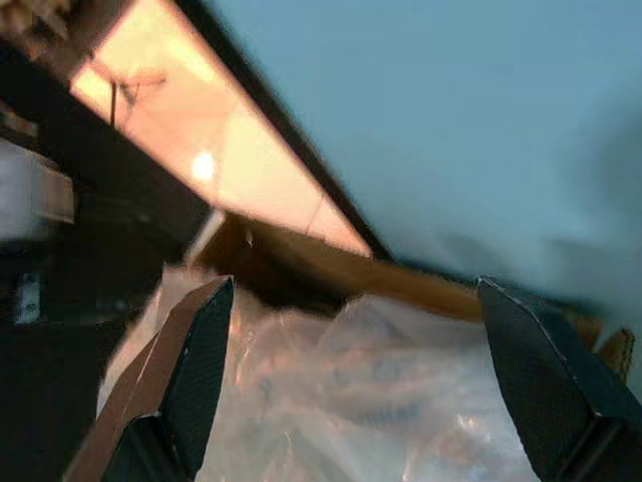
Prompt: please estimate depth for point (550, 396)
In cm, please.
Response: 7.6 centimetres or so.

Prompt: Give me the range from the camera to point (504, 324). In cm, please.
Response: About 9.6 centimetres from the camera.

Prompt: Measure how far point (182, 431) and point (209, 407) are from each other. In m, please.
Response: Looks like 0.015 metres.

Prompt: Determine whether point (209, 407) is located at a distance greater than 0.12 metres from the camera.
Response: Nope

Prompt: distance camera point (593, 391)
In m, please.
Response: 0.067 metres from the camera.

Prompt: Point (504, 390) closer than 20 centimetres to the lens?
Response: Yep

